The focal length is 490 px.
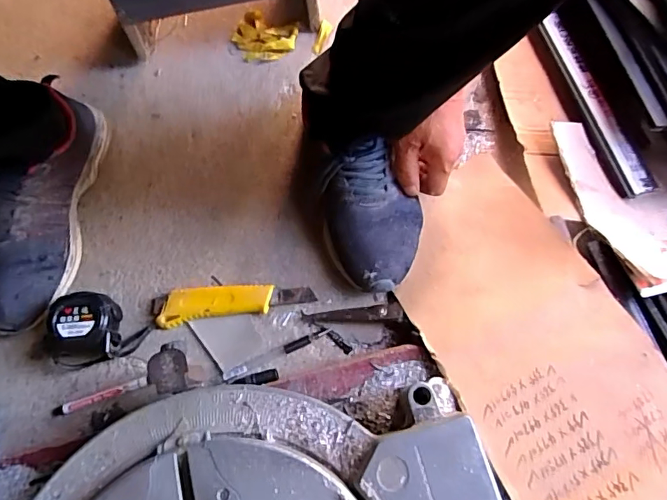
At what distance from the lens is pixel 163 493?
396 millimetres

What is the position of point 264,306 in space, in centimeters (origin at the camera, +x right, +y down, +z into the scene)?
(-7.5, 6.2, 54.2)

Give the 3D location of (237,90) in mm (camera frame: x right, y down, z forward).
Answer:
(-128, -215, 665)

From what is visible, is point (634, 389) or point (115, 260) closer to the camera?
point (634, 389)

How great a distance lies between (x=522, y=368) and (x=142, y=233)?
1.470 ft

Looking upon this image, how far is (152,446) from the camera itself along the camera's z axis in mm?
430

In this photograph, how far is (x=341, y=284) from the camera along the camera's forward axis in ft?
1.84

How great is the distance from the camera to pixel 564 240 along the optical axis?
0.52 meters

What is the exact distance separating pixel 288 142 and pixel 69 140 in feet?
0.81

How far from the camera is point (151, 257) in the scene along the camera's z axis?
1.916ft

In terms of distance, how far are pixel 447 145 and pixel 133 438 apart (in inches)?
15.86

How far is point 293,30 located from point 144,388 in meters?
0.50

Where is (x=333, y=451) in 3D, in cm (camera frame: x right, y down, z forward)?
(0.1, 17.2, 42.0)

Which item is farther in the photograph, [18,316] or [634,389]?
[18,316]

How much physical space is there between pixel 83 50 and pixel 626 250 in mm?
739

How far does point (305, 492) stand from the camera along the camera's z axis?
39.2cm

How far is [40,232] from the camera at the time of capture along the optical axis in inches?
21.17

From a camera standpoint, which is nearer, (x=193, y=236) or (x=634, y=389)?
(x=634, y=389)

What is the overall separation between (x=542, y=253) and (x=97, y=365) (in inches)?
19.36

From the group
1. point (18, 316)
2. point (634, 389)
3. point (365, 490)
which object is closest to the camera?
point (365, 490)

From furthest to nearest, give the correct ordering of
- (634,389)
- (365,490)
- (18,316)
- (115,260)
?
(115,260), (18,316), (634,389), (365,490)

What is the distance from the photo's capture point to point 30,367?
0.54 meters

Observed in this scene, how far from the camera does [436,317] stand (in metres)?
0.51
